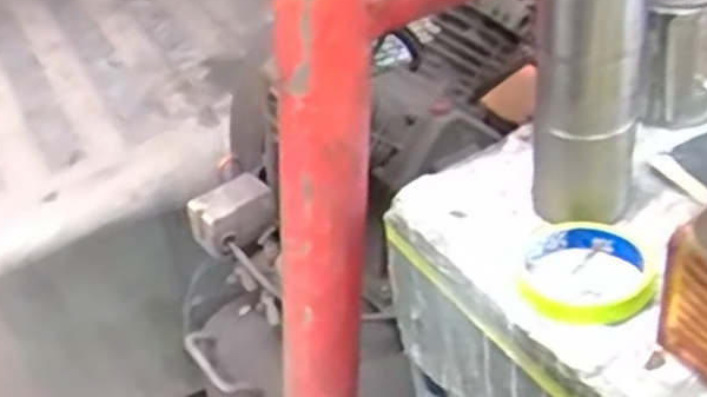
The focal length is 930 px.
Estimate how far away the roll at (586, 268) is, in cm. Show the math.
Edge pixels: (515, 276), (657, 276)
Actual span ~ 9.7 cm
Apparent span = 657 - 515 = 142 px
Depth = focal length * actual span / apparent span = 930 * 9.7 / 142 = 63.5 cm
